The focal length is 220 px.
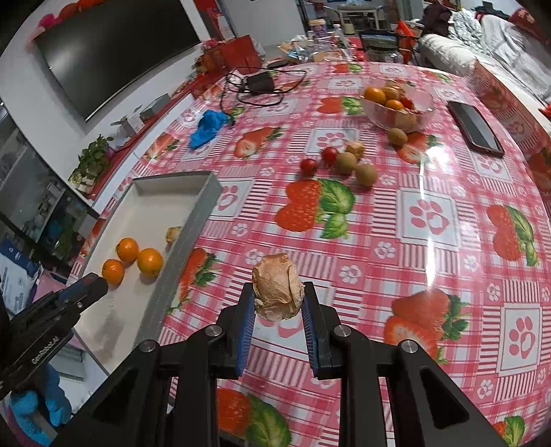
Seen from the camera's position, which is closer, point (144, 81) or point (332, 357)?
point (332, 357)

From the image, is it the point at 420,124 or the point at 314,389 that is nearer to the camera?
the point at 314,389

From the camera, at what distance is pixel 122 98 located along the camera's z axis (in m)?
1.402

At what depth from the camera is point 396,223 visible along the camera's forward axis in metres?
0.199

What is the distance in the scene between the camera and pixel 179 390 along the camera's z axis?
4.6cm

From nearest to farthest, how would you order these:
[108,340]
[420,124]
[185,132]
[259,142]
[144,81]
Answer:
[108,340] → [420,124] → [259,142] → [185,132] → [144,81]

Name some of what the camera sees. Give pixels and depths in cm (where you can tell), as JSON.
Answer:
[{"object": "glass bowl", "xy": [398, 106]}, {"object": "worktop", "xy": [434, 259], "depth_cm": 16.5}, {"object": "papery husked fruit", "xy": [277, 292], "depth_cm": 10.7}]

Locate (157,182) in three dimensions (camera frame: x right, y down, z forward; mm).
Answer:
(-201, -71, 335)

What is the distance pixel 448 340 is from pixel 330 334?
142 millimetres

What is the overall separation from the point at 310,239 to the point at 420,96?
0.307m

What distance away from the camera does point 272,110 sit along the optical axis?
1.328ft

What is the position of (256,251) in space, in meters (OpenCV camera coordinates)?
(-0.020, 0.030, 0.228)

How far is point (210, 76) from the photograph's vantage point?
1.957 meters

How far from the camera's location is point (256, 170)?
11.94 inches

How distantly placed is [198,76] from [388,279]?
9.007 ft

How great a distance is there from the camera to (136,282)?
0.814 feet

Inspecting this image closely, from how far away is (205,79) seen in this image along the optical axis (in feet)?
6.394

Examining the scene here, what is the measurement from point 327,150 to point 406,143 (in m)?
0.122
